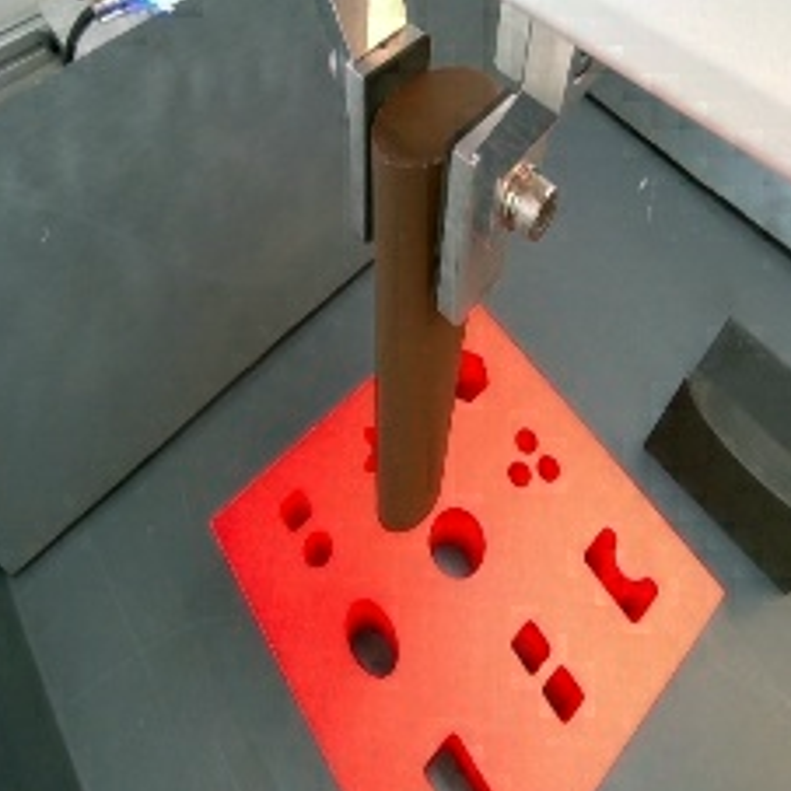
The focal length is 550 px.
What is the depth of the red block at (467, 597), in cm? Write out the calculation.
Real size ≈ 22.8 cm
Edge pixels: (313, 727), (621, 469)
Size in the image = √((621 − 313)² + (727 − 469)²) = 402 px
Distance from the camera = focal length × real size ÷ size in the image = 550 × 22.8 ÷ 402 = 31.2 cm
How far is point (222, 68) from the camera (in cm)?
41.5
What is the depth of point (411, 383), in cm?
17.4
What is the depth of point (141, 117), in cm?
39.0
